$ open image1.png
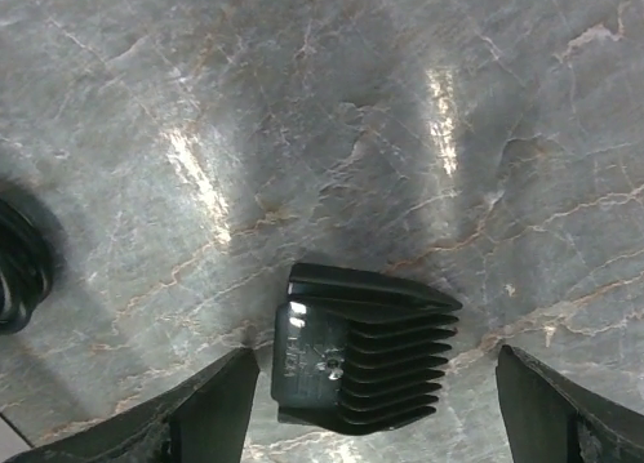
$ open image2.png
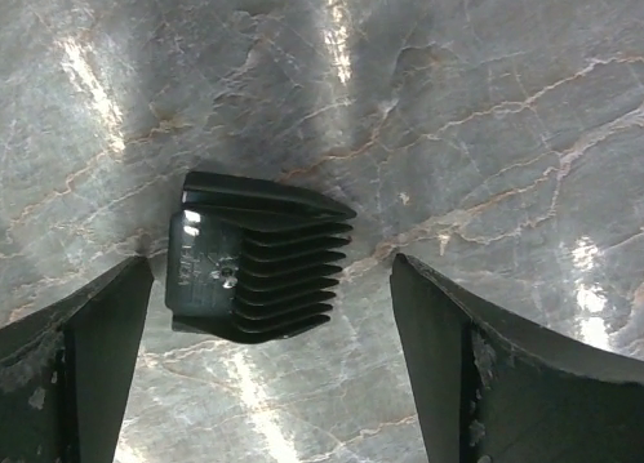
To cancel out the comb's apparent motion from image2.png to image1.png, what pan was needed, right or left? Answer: Right
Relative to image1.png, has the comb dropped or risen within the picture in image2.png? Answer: Risen
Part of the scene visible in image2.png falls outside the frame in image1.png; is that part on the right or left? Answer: Right
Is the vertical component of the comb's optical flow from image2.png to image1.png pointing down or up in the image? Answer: Down
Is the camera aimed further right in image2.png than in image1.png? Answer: Yes
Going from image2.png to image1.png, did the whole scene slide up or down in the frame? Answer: Down
